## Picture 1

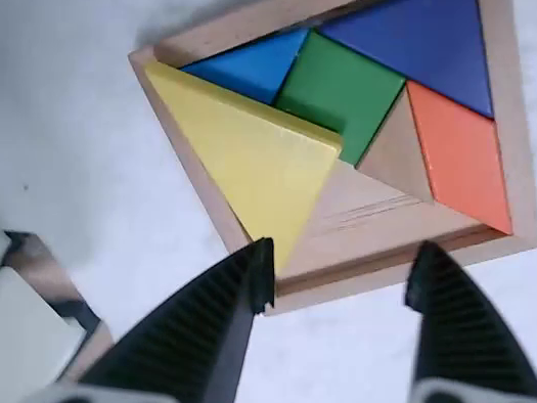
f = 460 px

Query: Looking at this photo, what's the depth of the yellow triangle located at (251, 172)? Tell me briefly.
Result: 0.175 metres from the camera.
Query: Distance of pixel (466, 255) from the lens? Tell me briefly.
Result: About 0.181 metres from the camera.
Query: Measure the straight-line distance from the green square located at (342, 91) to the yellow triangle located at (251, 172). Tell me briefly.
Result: ~0.045 metres
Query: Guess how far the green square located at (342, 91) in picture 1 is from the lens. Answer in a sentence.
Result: I'd say 0.157 metres.
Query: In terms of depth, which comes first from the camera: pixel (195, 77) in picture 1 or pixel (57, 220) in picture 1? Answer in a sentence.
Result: Pretty sure it's pixel (195, 77) in picture 1.
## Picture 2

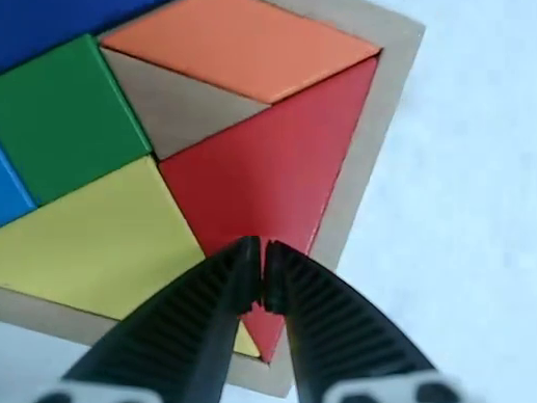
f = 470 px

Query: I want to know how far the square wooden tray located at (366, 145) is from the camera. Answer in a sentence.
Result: It's roughly 0.136 metres from the lens.
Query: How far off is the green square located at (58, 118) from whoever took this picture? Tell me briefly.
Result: 0.127 metres or so.
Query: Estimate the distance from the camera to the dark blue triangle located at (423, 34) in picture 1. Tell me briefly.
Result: About 0.146 metres from the camera.
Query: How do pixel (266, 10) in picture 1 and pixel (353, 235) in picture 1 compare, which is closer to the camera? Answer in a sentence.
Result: The nearer one is pixel (266, 10) in picture 1.
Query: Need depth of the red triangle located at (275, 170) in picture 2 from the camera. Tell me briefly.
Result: Looks like 0.136 metres.
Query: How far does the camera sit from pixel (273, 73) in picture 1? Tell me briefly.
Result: 0.158 metres, roughly.
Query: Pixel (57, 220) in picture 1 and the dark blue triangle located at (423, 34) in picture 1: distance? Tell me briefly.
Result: approx 0.160 metres
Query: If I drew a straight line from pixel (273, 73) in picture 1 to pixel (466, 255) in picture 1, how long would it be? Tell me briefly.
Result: Close to 0.104 metres.
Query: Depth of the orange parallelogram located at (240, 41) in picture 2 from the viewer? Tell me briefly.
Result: 0.126 metres or so.
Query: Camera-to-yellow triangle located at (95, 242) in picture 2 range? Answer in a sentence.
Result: I'd say 0.137 metres.
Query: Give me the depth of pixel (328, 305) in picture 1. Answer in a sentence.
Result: I'd say 0.207 metres.
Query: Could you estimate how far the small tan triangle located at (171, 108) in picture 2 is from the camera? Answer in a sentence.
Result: The small tan triangle located at (171, 108) in picture 2 sits about 0.129 metres away.
